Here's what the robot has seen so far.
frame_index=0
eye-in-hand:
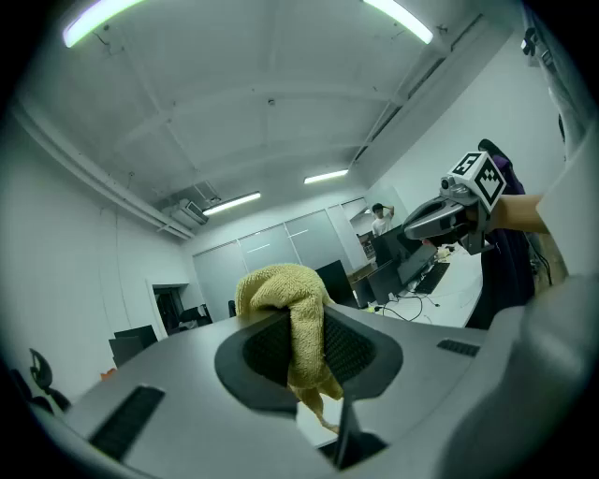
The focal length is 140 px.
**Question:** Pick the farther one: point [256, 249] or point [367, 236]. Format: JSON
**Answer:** {"value": "point [367, 236]"}

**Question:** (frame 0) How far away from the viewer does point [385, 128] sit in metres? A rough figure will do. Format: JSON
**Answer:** {"value_m": 2.7}

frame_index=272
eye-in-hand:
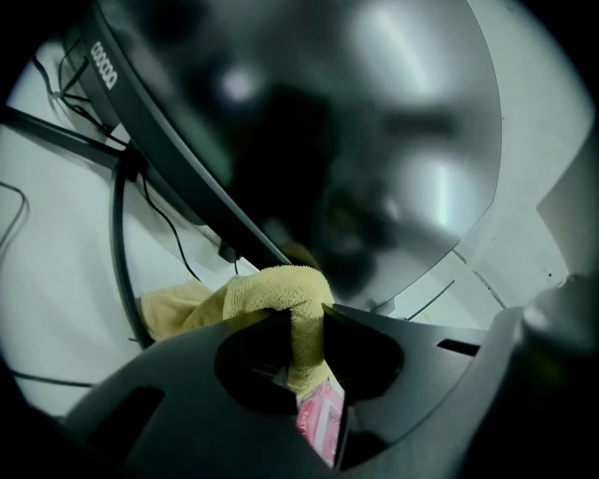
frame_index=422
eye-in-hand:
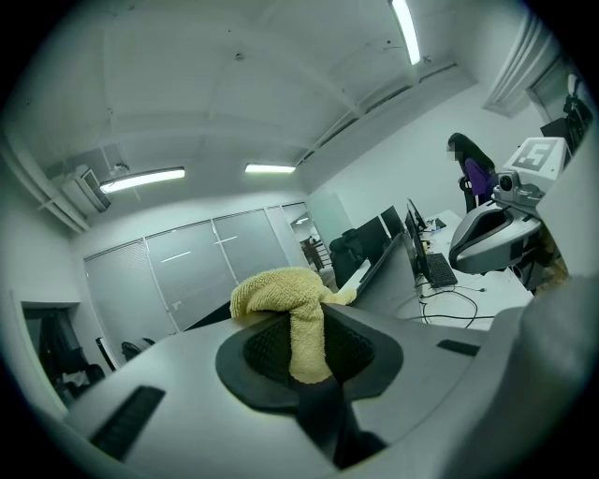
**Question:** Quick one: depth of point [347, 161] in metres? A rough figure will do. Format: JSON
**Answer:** {"value_m": 3.2}

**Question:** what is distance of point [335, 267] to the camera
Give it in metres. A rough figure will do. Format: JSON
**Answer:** {"value_m": 1.8}

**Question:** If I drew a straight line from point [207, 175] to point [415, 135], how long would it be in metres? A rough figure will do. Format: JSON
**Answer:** {"value_m": 4.4}

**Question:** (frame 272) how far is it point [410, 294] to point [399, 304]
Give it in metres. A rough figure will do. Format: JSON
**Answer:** {"value_m": 0.3}

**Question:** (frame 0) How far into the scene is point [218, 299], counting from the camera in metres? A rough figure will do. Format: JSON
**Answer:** {"value_m": 2.7}

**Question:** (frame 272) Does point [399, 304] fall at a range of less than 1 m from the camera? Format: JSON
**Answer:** {"value": false}

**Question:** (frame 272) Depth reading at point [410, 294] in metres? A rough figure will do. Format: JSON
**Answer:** {"value_m": 2.4}

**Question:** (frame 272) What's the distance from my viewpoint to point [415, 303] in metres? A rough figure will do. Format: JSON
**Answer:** {"value_m": 2.3}

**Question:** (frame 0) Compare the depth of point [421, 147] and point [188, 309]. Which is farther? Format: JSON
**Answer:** {"value": "point [421, 147]"}

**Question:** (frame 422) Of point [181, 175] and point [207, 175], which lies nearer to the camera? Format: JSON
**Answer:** {"value": "point [181, 175]"}

